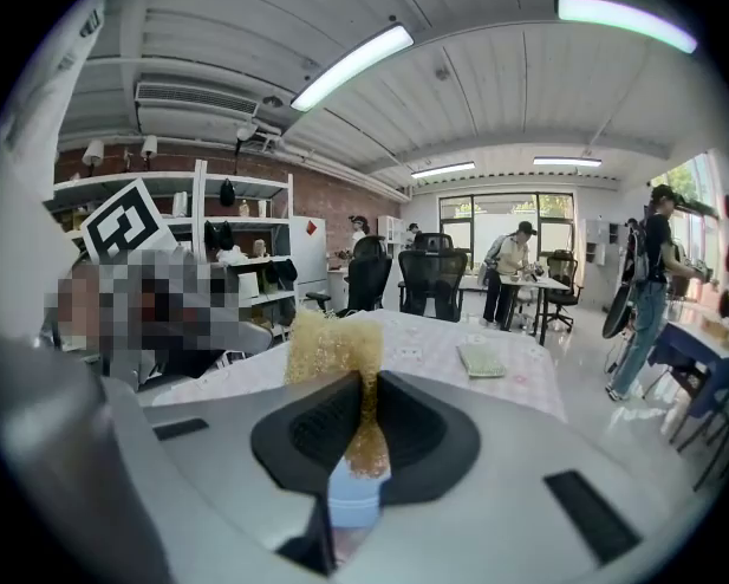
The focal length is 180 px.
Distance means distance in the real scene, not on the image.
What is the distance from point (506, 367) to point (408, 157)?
3.501 meters

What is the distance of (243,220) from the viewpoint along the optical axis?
59.17 inches

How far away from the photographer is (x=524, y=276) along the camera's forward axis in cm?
155.7

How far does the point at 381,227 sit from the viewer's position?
4.130 meters

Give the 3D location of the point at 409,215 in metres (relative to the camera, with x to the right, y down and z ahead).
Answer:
(1.262, -2.150, 4.628)

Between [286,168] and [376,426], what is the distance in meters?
3.219

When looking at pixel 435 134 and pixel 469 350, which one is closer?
pixel 469 350

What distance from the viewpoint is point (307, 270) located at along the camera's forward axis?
2225mm

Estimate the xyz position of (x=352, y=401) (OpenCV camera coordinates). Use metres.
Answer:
(-0.007, 0.063, 0.093)

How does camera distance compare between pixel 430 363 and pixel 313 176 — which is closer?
pixel 430 363

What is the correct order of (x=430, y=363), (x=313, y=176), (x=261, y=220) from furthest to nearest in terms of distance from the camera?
(x=313, y=176), (x=261, y=220), (x=430, y=363)

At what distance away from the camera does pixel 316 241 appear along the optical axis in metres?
2.269

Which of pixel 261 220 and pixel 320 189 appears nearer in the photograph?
pixel 261 220

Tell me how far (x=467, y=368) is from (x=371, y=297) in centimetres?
103.7

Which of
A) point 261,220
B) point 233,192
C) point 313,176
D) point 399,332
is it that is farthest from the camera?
point 313,176

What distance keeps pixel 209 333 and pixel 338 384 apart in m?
0.109

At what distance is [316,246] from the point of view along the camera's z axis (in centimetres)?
228.7

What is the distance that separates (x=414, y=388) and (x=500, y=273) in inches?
98.18

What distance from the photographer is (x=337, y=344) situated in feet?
0.365

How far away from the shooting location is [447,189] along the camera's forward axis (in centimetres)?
380.4

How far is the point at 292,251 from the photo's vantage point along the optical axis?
6.613 feet

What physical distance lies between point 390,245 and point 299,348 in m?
4.429

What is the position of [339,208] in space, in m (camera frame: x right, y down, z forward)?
(-0.497, -1.637, 3.249)
